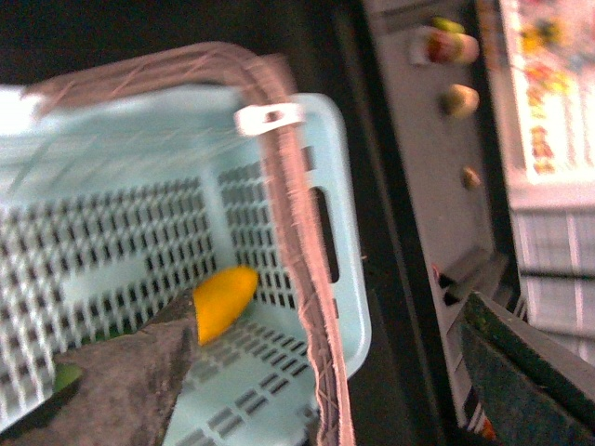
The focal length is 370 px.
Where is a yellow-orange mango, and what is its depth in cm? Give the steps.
Location: (223, 299)
Edge pixels: (202, 282), (237, 317)
Size in the image = √((237 - 202)² + (317 - 282)²) = 49 px
Physical size ≈ 5.8 cm
Distance = focal length · physical size / size in the image = 370 · 5.8 / 49 = 43.8 cm
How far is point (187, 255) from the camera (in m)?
0.437
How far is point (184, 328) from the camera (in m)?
0.093
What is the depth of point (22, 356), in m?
0.327
